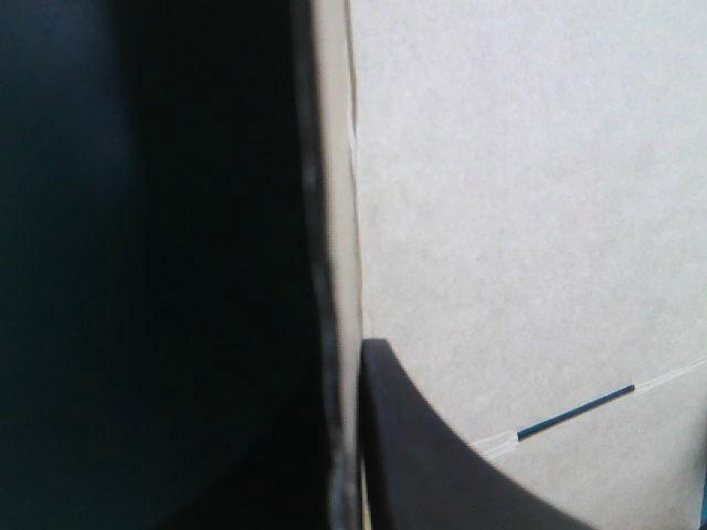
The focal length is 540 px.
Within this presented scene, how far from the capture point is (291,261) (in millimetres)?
135

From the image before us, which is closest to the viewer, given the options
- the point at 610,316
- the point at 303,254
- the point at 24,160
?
the point at 24,160

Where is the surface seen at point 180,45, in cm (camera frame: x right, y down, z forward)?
(-3.5, -4.0, 11.4)

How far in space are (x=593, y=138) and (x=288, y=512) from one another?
153mm

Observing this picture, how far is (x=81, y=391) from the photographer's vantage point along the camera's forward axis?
12.3 cm

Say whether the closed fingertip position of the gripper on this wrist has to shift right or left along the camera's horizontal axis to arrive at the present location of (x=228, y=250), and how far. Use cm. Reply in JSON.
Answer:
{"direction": "left", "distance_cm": 3.0}

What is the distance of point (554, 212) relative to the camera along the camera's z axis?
17.4 centimetres

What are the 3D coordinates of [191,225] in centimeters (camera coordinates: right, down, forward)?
(-3.6, -0.3, 12.4)

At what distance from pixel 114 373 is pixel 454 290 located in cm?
9.5

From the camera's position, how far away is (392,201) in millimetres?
146

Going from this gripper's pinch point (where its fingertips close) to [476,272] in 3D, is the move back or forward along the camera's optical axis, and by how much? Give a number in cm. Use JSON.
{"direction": "forward", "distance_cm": 4.6}

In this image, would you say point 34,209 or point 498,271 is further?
point 498,271

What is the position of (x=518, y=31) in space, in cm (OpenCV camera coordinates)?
(4.6, -5.7, 15.1)

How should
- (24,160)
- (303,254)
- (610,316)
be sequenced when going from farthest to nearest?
(610,316), (303,254), (24,160)

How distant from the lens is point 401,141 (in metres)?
0.143

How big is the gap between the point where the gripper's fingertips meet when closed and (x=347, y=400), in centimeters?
2.5

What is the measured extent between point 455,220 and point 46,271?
0.104 metres

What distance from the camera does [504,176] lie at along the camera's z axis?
0.530 feet

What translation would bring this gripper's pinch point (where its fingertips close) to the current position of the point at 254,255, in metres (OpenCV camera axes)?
(-0.024, -0.027, 0.011)

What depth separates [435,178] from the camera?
0.151 metres

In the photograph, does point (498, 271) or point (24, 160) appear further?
point (498, 271)

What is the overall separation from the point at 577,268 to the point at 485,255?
4.0 centimetres

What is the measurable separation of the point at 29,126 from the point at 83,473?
0.079 m

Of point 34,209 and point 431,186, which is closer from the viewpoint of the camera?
point 34,209

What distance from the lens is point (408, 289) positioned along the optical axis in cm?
15.7

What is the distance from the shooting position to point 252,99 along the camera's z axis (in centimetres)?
12.2

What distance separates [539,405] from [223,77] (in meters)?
0.152
